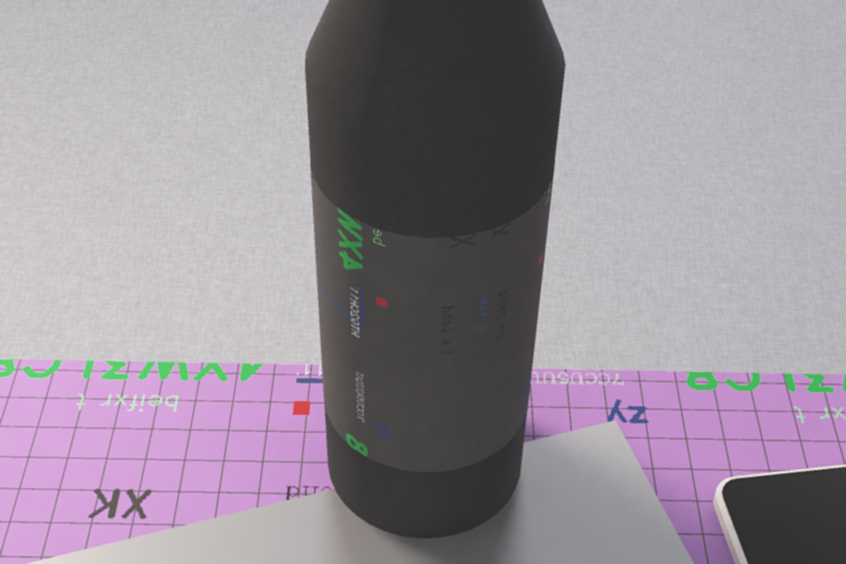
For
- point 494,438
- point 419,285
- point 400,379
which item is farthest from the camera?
point 494,438

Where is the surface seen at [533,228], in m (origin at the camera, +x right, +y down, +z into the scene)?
(0.034, -0.016, 0.392)

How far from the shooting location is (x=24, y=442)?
0.507 metres

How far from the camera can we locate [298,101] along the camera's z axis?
224.7 centimetres

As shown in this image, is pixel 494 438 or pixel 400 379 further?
pixel 494 438

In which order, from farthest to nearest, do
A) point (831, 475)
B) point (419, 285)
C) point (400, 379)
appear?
point (831, 475) > point (400, 379) > point (419, 285)

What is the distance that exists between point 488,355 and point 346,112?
103mm

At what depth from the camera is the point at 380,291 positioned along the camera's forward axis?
0.393m

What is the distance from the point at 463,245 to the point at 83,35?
7.067 ft

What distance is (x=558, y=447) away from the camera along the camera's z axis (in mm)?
509

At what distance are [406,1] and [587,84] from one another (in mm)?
2004

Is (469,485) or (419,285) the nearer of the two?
(419,285)

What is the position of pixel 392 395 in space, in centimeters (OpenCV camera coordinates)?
(-1.0, 3.7, 42.4)

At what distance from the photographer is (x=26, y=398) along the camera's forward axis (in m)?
0.524

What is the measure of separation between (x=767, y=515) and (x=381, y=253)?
7.67 inches

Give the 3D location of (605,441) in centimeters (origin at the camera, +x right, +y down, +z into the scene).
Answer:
(7.3, 6.3, 51.2)

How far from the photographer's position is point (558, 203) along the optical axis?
2061mm

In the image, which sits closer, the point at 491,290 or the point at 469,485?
the point at 491,290

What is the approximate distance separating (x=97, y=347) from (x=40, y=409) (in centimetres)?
133.5

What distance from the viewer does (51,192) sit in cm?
206.1

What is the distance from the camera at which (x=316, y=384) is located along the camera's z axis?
53.2 cm

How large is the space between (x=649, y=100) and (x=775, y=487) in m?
1.843

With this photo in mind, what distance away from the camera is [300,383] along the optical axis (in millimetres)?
532
